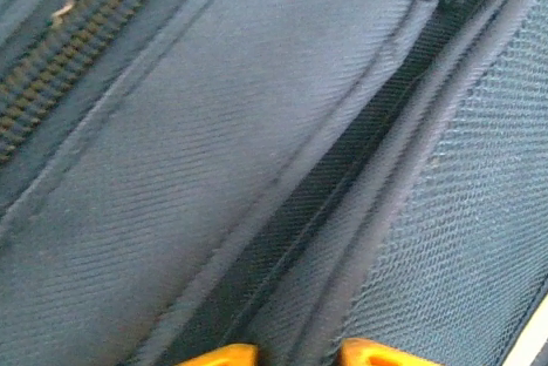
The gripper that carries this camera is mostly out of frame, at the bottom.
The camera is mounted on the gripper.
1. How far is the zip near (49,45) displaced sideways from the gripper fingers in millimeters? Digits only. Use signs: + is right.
-41
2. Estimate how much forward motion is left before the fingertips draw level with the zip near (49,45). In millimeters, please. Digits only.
9
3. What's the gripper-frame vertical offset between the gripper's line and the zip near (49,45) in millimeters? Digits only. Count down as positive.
-61
